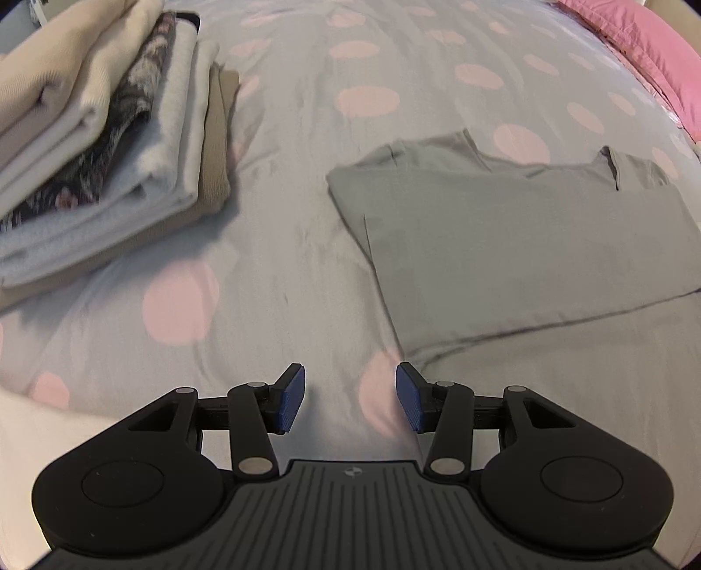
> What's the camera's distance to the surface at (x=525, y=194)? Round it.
Approx. 26 centimeters.
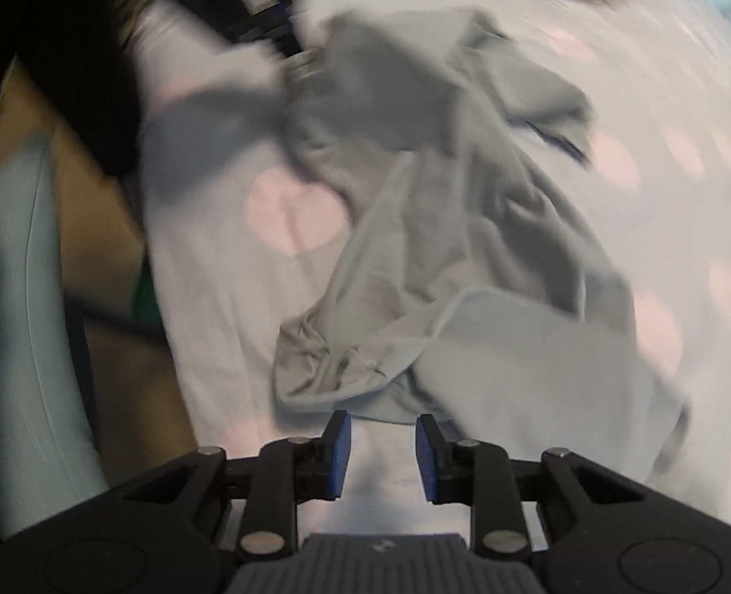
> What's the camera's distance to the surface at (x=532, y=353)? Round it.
Approx. 22 centimeters.
